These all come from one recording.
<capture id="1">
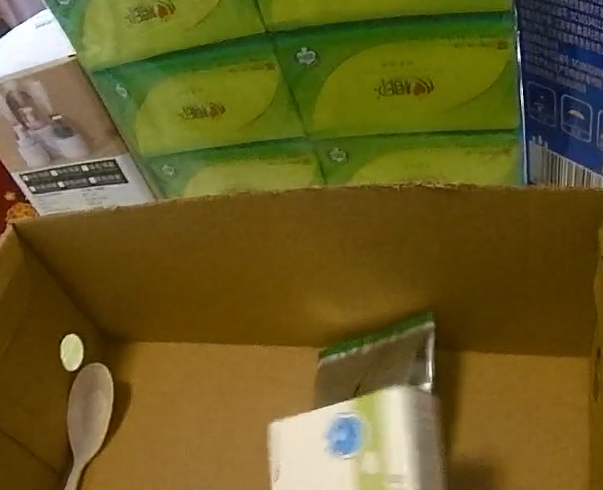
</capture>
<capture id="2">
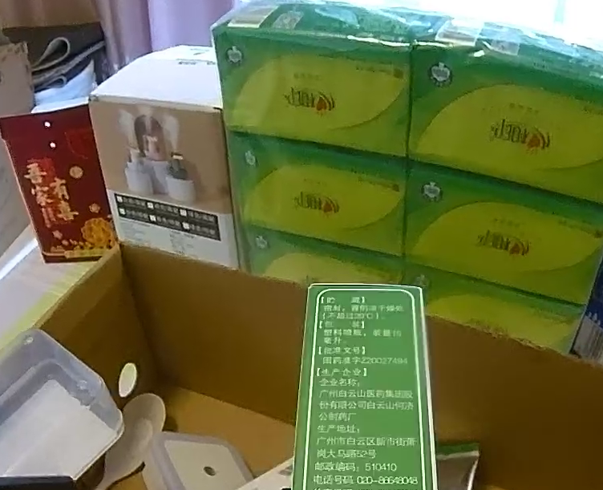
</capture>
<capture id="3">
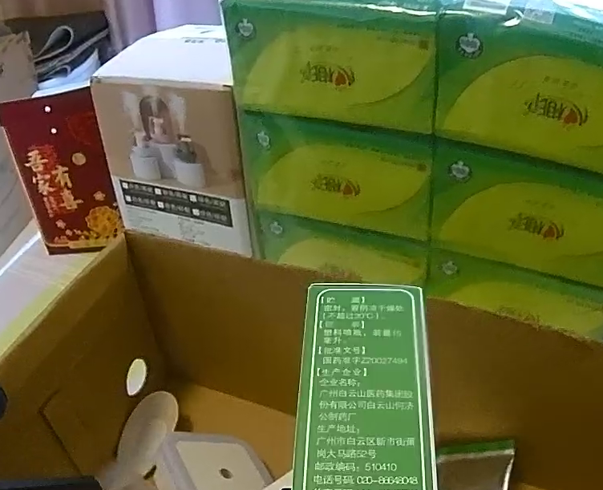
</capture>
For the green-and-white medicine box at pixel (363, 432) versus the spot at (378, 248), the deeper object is the spot at (378, 248).
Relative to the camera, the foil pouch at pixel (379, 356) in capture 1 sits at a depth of 313 millimeters.
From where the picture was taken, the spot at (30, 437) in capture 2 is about 198 millimeters away.
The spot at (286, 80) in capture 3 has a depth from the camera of 362 millimeters.
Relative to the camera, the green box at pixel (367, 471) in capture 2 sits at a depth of 105 millimeters.
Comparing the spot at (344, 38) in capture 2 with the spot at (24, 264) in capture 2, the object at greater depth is the spot at (24, 264) in capture 2.
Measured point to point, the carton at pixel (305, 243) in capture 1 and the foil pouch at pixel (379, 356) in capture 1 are 73 millimeters apart.
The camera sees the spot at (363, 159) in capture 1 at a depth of 387 millimeters.
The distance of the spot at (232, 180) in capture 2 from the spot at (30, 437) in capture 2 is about 277 millimeters.
